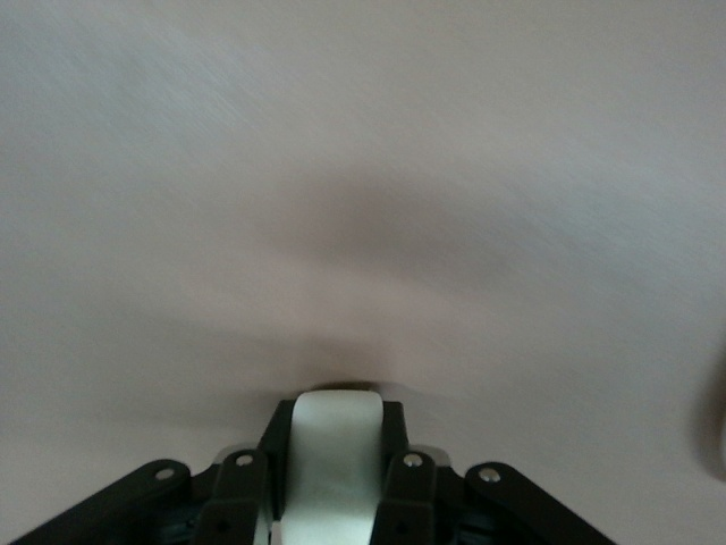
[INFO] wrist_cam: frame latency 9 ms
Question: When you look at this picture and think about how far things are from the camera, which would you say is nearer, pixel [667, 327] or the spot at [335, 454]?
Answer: Measured from the camera, the closer of pixel [667, 327] and the spot at [335, 454] is the spot at [335, 454].

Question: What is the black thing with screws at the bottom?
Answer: A robot gripper

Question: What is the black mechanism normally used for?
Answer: It is used to grasp and hold objects.

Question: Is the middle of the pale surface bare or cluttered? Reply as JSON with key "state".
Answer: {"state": "bare"}

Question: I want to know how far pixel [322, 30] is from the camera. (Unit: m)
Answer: Pixel [322, 30] is at a depth of 0.132 m.

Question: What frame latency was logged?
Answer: 9 ms

